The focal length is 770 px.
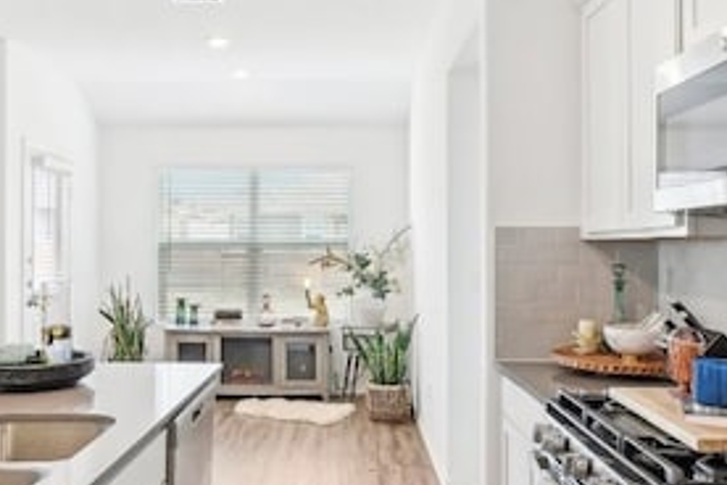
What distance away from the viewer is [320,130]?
707cm

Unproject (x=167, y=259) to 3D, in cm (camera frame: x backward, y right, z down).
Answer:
(-705, -182, 16)

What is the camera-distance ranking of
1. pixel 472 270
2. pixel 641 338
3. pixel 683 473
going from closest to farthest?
1. pixel 683 473
2. pixel 641 338
3. pixel 472 270

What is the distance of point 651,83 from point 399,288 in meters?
4.57

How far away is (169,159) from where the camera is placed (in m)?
7.05

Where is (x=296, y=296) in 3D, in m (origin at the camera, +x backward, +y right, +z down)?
(-7.04, -0.63, 0.49)

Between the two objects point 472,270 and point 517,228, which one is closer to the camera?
point 517,228

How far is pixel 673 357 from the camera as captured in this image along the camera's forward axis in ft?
7.19

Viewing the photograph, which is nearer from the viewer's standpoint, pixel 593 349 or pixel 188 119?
pixel 593 349

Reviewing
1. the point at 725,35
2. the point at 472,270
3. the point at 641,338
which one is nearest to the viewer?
the point at 725,35

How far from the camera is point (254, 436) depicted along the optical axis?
17.4 feet

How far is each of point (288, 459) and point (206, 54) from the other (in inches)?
109

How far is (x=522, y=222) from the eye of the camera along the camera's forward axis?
2.97 meters

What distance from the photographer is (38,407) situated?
6.81 ft

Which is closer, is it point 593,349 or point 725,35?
point 725,35

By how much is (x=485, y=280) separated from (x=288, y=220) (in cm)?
425

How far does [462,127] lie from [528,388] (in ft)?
7.26

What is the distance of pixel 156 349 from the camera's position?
6786mm

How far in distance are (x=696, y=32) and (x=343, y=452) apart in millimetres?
3647

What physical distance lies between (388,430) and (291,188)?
2527 mm

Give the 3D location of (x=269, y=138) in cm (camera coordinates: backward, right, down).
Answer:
(-706, -87, -95)

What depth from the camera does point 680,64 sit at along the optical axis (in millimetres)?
1938

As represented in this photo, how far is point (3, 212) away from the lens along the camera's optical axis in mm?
4845
